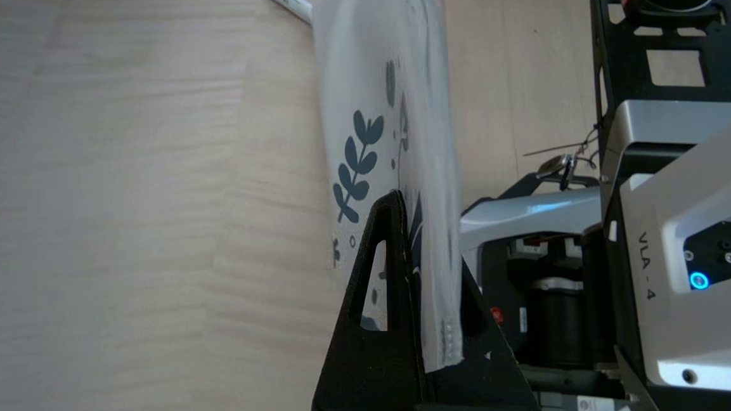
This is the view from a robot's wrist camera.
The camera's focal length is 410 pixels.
<question>Check whether the distance from the camera to the spot at (140, 293) is below 10 centimeters.</question>
<answer>nope</answer>
<question>Check whether the distance from the camera to the spot at (155, 191) is below 10 centimeters.</question>
<answer>nope</answer>
<question>Check whether the distance from the camera to the spot at (40, 110) is below 60 centimeters.</question>
<answer>yep</answer>
